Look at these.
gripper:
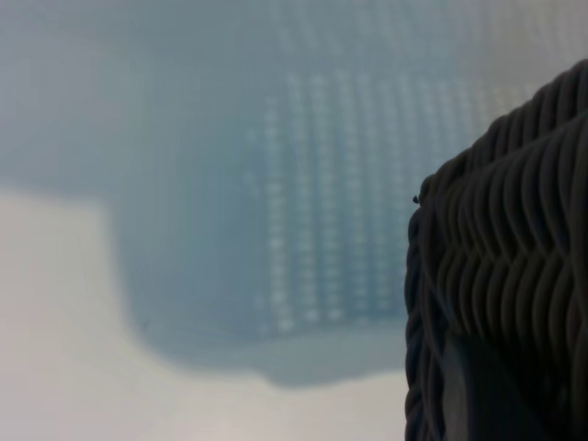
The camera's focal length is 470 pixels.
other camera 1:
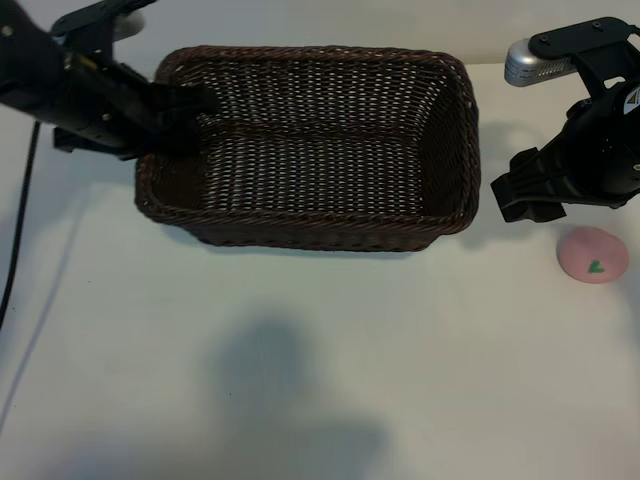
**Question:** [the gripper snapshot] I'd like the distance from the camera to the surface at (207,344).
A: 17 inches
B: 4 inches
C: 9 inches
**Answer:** C

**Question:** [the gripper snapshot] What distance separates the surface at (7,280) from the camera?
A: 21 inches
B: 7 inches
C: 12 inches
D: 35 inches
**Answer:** B

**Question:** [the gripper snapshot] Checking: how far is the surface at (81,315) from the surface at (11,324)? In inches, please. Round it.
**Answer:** 1 inch

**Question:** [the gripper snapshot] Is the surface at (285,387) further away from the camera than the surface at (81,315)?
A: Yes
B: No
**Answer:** A

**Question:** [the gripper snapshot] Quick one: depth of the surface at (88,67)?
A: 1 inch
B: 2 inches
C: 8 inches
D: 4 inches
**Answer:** C

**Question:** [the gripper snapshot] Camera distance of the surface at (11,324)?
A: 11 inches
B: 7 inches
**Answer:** B

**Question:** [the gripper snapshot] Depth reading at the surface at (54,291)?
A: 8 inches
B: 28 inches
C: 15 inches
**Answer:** A

